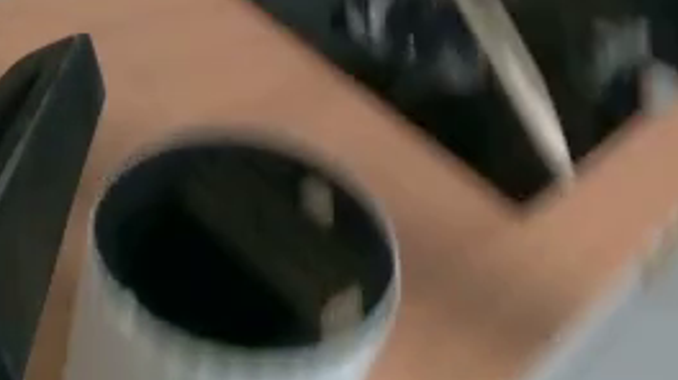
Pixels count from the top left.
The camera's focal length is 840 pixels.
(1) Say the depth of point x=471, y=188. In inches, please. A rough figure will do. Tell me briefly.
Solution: Maybe 31 inches.
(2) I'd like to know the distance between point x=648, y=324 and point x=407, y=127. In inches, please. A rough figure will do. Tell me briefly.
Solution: Somewhere around 46 inches.
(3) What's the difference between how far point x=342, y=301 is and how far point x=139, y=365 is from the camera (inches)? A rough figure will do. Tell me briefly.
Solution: That's about 2 inches.
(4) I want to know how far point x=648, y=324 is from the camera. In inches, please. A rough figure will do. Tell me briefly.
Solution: I'd say 70 inches.
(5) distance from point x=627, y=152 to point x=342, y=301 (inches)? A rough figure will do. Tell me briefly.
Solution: 25 inches
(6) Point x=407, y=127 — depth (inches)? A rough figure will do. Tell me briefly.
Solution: That's 32 inches.
